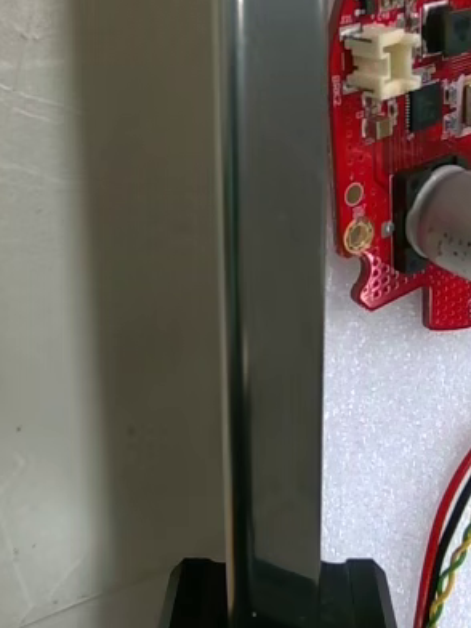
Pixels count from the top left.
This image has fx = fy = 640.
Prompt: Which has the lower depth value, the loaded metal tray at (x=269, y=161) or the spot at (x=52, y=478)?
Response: loaded metal tray at (x=269, y=161)

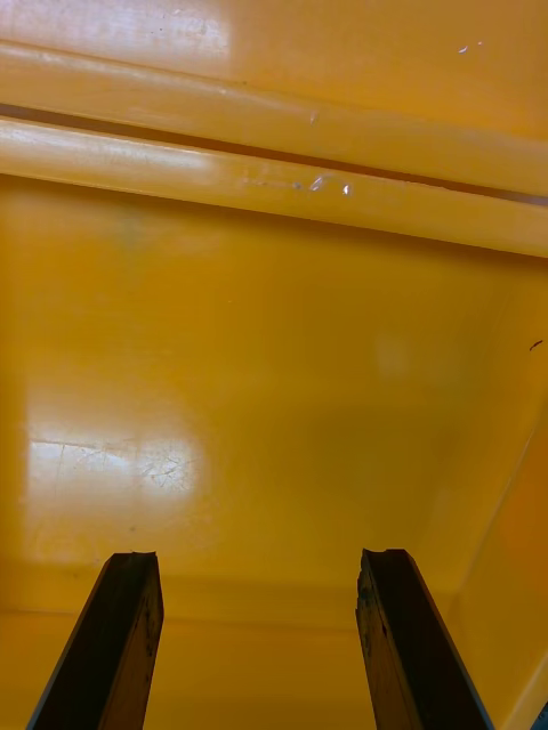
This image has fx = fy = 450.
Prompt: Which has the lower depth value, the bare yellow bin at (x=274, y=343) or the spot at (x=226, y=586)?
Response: bare yellow bin at (x=274, y=343)

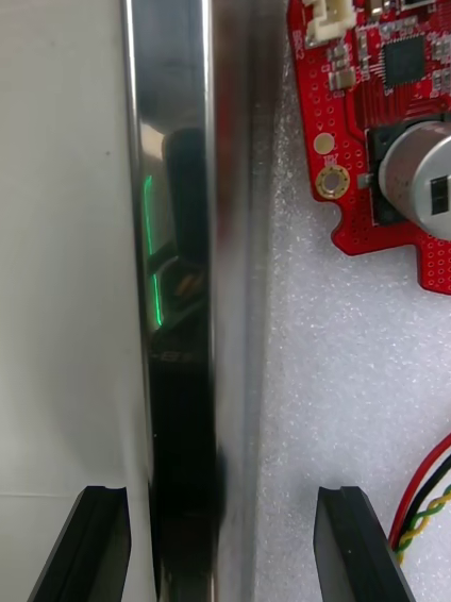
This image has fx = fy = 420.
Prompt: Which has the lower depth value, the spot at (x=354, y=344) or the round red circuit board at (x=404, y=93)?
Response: round red circuit board at (x=404, y=93)

